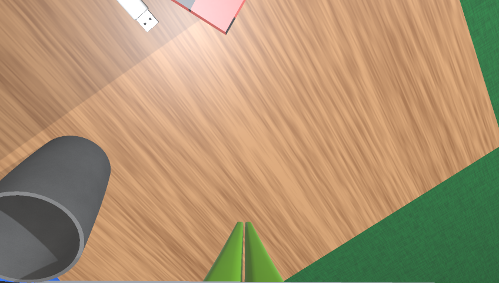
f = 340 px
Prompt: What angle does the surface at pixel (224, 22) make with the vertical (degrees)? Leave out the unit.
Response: 90

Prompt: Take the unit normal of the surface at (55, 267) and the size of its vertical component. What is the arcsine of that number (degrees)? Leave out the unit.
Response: 0

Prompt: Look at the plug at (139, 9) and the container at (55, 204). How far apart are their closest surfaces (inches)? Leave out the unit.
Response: 4.2

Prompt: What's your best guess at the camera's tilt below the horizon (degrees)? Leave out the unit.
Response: 66

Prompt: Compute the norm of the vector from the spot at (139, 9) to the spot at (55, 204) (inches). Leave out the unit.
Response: 5.9

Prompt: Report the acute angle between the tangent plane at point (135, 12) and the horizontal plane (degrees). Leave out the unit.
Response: 1

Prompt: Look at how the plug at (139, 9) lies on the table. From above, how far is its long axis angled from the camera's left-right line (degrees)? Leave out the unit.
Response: 52

